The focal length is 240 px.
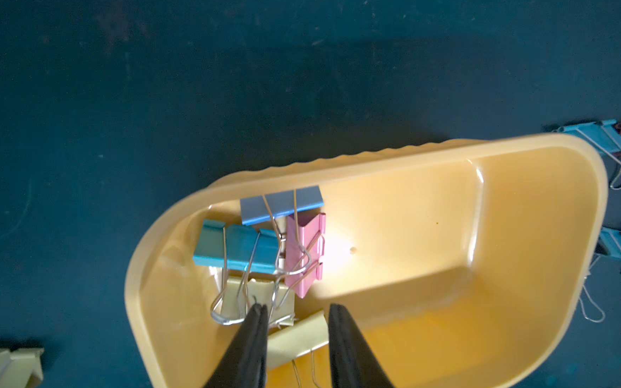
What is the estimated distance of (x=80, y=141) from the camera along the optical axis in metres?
0.13

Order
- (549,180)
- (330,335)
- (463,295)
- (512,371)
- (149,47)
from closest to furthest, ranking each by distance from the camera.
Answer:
(330,335)
(149,47)
(549,180)
(512,371)
(463,295)

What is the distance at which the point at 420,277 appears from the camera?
21.2 cm

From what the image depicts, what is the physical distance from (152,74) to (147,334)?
4.78 inches

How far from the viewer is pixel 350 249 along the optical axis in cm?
18.6

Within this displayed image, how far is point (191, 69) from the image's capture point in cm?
12.7

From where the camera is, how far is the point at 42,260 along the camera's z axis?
0.465 ft

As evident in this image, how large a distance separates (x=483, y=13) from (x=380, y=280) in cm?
19.0

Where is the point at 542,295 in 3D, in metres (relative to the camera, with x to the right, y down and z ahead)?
(0.152, 0.062, 0.165)

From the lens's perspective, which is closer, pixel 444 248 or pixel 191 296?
pixel 191 296

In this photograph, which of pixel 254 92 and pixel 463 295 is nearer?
pixel 254 92

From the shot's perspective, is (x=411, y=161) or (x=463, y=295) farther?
(x=463, y=295)

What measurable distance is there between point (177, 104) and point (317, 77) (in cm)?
8.3

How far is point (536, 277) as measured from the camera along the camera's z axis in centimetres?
16.7

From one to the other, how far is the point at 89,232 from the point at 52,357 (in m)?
0.10

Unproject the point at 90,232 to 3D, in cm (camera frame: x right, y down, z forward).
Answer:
(-13.9, 2.2, 14.3)

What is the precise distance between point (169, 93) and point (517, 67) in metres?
0.23

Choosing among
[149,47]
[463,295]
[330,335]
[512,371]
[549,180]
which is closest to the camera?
[330,335]

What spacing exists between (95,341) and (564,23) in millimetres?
391

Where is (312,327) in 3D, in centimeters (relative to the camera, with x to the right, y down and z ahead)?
(0.0, 9.0, 17.5)

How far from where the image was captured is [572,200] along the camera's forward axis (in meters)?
0.14

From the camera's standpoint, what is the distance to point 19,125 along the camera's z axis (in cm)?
11.7

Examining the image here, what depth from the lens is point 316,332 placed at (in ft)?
0.57
